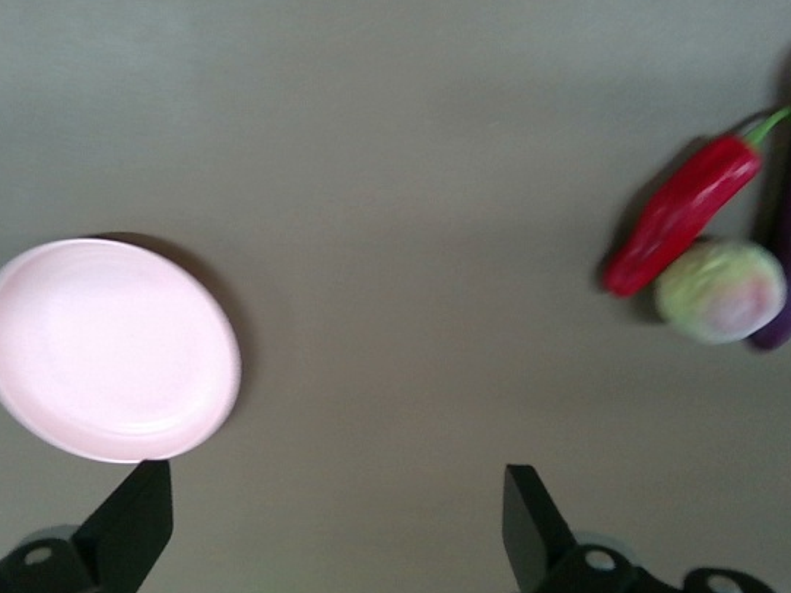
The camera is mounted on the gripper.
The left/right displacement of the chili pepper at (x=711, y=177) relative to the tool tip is 24.1 cm to the right.
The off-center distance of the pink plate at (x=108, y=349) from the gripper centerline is 20.7 cm to the left.
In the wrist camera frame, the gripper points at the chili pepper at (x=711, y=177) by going up.
